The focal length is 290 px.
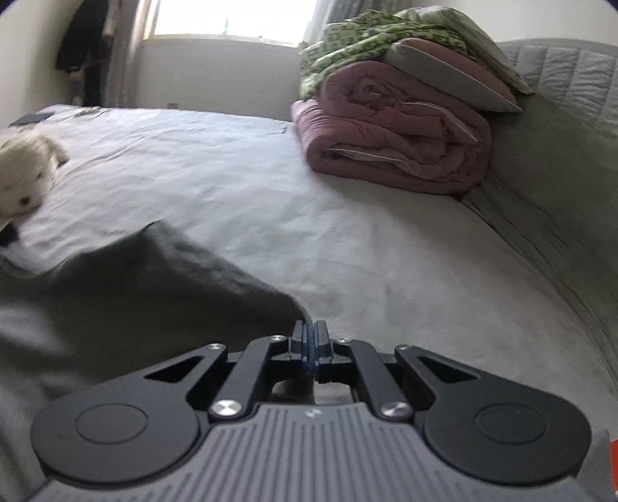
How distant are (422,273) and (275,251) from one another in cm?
19.6

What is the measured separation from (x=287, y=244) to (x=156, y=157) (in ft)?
1.358

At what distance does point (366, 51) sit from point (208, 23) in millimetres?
2012

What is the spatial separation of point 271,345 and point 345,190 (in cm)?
51.4

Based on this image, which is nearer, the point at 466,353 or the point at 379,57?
the point at 466,353

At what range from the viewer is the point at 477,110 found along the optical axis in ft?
2.123

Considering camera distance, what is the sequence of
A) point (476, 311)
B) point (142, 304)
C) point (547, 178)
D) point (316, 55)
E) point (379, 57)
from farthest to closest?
point (316, 55), point (379, 57), point (547, 178), point (476, 311), point (142, 304)

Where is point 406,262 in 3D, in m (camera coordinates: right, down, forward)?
(0.131, 0.009, 0.383)

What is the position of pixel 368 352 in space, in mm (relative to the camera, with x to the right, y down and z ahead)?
(19, 32, 91)

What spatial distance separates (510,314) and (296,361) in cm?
36.4

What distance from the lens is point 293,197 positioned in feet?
1.605

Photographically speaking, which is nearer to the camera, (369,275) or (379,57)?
(369,275)

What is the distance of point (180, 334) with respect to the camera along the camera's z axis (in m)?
0.179

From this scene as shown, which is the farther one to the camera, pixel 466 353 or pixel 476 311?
pixel 476 311

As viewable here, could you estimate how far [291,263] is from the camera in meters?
0.331

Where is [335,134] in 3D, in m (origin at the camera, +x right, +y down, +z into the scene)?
(0.054, -0.281, 0.621)

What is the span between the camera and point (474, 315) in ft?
1.029

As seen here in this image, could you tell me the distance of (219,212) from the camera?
396 millimetres

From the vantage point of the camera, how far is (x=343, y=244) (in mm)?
389

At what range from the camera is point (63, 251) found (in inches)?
9.73

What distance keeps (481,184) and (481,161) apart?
2.58 inches

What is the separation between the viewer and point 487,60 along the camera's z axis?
0.531m

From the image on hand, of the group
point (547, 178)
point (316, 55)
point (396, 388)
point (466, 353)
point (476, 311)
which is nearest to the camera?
point (396, 388)
